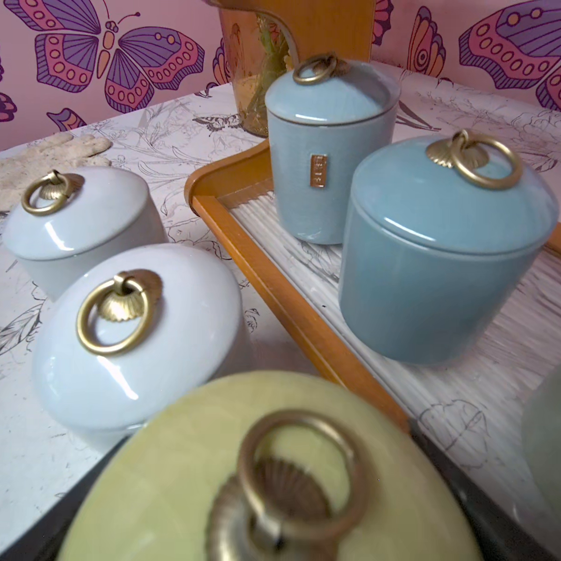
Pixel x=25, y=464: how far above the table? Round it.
Its height is 0 centimetres.
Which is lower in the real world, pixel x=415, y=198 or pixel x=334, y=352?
It's pixel x=334, y=352.
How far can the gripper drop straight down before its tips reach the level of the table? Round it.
I'd estimate 6 centimetres.
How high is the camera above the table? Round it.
It's 17 centimetres up.
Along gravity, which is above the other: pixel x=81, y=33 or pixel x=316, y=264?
Pixel x=81, y=33 is higher.
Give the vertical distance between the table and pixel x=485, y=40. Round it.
Its height is 4 centimetres.
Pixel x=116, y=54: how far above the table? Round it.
Its height is 6 centimetres.
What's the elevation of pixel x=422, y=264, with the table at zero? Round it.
It's 8 centimetres up.
